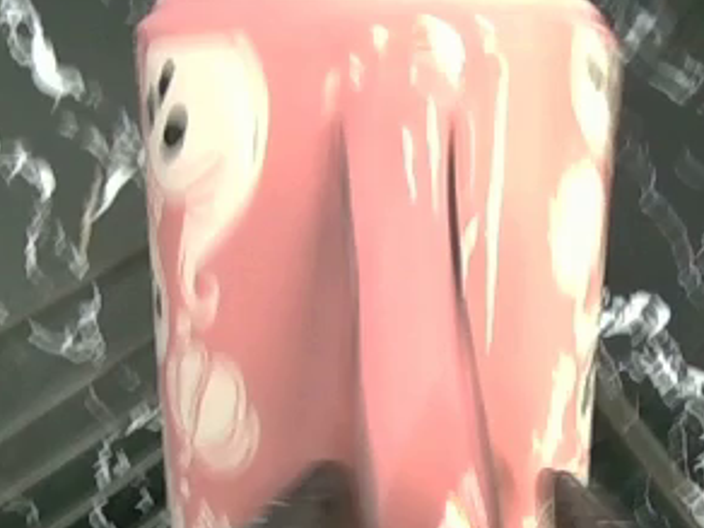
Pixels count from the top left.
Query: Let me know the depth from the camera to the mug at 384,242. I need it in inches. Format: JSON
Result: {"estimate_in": 5}
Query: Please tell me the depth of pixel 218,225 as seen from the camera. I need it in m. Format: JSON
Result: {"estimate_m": 0.16}
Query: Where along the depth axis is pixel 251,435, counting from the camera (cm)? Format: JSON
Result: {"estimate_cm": 16}
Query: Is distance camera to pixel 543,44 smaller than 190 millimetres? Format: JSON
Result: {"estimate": true}
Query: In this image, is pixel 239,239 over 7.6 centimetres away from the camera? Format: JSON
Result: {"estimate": true}
